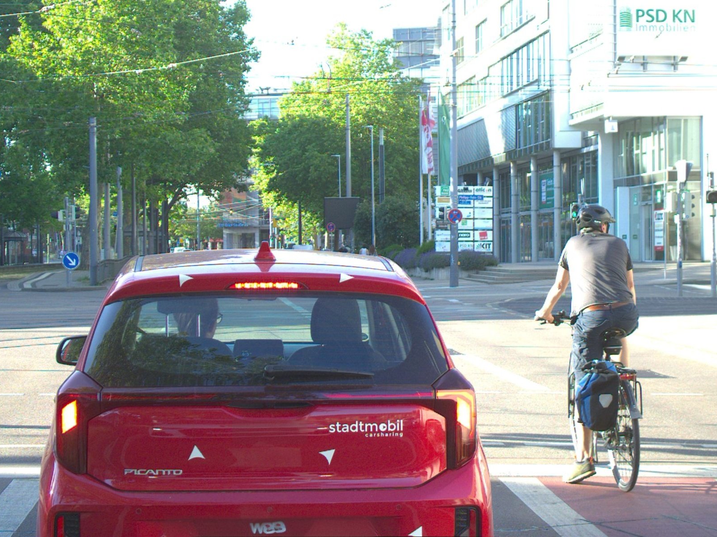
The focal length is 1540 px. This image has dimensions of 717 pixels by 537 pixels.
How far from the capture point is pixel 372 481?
514 cm

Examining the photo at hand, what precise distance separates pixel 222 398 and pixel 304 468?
357 mm

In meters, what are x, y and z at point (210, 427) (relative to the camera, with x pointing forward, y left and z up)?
(5.08, 0.49, -0.52)

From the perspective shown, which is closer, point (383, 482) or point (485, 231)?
point (383, 482)

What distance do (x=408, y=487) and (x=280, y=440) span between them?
0.46 metres

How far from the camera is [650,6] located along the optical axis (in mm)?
66004

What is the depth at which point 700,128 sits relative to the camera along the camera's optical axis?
2647 inches

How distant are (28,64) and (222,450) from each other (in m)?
59.7

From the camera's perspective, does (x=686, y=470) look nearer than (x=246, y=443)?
No

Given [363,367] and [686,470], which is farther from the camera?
[686,470]

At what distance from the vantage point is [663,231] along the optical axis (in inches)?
2756

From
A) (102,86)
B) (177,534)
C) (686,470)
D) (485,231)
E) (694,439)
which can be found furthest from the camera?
(485,231)

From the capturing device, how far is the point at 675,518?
8738 millimetres

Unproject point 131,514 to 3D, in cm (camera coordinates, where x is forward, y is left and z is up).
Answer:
(503, 74, -80)

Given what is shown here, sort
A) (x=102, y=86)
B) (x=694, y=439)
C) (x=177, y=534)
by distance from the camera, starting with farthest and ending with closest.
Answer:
(x=102, y=86) → (x=694, y=439) → (x=177, y=534)

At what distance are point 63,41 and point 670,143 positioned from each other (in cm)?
2695

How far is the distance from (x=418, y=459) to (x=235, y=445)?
613 mm

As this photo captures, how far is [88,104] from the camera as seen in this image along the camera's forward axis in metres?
62.4

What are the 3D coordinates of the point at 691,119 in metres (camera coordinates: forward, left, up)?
(66.96, -14.51, 6.48)

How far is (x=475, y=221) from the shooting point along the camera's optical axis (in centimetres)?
5998

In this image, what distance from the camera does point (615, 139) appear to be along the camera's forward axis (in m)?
75.4

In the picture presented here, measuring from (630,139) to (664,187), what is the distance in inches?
261

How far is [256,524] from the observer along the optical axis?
5064mm
